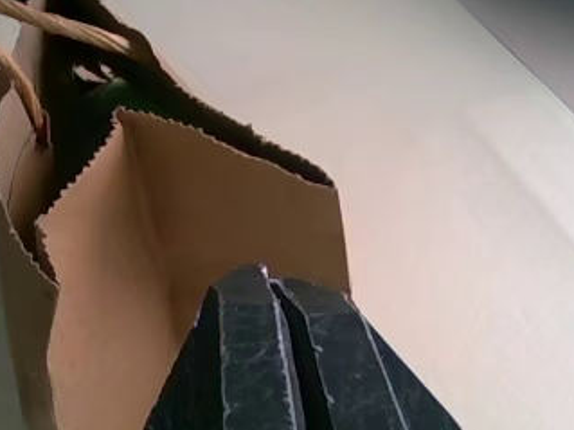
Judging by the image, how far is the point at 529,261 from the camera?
0.30m

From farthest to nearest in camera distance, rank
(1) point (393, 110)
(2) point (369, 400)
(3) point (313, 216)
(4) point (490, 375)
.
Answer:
1. (1) point (393, 110)
2. (4) point (490, 375)
3. (3) point (313, 216)
4. (2) point (369, 400)

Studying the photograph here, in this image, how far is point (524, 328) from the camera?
0.917 feet

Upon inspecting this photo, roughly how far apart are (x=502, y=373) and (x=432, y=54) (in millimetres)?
192

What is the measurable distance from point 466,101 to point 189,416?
326mm

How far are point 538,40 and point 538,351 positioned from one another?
0.20 metres

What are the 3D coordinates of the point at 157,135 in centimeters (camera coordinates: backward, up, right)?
(-17.7, 2.0, -3.3)

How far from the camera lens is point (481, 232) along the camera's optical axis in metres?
0.31

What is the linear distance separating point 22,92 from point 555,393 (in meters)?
0.21

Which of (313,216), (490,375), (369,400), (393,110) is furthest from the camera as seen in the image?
(393,110)

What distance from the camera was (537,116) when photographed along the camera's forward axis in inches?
14.27

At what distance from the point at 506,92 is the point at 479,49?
38mm

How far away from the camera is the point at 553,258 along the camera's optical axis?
11.91 inches

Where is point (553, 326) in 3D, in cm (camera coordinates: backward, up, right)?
(-28.1, -4.3, 10.1)

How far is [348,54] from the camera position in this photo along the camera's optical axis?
1.275ft

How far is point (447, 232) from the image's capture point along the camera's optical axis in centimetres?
30.8

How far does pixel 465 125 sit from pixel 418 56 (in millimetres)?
57

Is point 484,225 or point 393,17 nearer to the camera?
point 484,225

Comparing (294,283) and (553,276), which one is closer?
(294,283)

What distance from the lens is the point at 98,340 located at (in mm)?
172

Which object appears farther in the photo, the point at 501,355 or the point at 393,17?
the point at 393,17

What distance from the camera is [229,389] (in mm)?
67

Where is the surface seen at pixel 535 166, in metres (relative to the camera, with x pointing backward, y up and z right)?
(-0.338, 0.022, 0.114)
